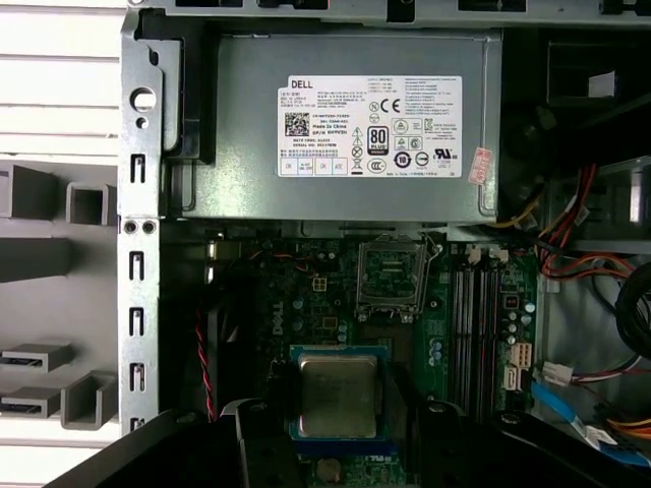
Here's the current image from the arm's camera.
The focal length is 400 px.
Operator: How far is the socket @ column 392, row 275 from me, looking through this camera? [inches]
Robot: 12.4 in
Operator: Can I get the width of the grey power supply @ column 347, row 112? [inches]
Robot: 3.1 in
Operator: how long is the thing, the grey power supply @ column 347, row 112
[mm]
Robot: 119 mm
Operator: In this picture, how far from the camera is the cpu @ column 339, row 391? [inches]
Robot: 6.3 in
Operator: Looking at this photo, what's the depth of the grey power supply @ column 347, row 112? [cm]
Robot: 17.0 cm
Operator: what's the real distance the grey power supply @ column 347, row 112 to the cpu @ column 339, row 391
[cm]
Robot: 11.5 cm
